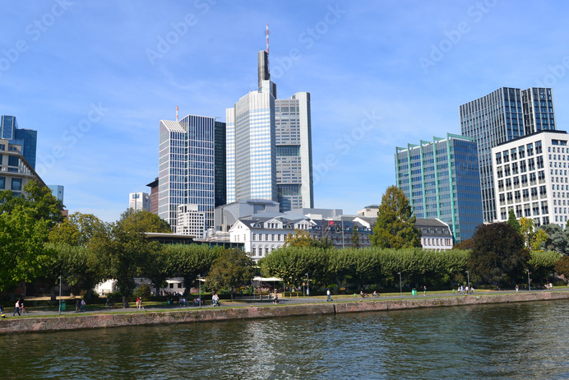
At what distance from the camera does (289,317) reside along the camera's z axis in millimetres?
65714

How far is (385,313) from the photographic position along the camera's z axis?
71328mm

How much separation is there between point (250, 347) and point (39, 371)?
16799 millimetres

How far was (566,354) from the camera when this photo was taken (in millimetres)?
38145

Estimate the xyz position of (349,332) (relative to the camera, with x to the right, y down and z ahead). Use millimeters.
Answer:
(6516, 14582, 50157)

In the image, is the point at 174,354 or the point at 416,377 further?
the point at 174,354

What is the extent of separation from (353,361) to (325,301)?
139 ft

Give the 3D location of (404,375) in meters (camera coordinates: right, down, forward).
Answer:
(7.40, 11.58, 31.02)

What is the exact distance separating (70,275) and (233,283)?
2350 centimetres

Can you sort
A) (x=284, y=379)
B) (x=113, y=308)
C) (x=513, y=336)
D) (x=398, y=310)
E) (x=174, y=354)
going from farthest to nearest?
1. (x=398, y=310)
2. (x=113, y=308)
3. (x=513, y=336)
4. (x=174, y=354)
5. (x=284, y=379)

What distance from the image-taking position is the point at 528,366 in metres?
33.6

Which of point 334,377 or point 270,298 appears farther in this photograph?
point 270,298

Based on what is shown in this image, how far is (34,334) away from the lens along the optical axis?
48.3 metres

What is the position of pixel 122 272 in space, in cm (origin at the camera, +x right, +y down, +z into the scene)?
(-2203, 1130, 6391)

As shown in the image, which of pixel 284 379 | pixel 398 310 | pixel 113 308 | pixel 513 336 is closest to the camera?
pixel 284 379

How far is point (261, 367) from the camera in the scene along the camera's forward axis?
33.2 metres

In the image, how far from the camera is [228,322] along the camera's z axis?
60537 millimetres

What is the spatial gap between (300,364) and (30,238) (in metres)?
43.3

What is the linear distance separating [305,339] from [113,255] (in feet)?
100

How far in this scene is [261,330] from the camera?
52.3 meters

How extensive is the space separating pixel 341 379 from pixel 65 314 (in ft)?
123

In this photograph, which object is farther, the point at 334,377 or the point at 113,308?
the point at 113,308

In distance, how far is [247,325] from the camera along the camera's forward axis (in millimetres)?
57000
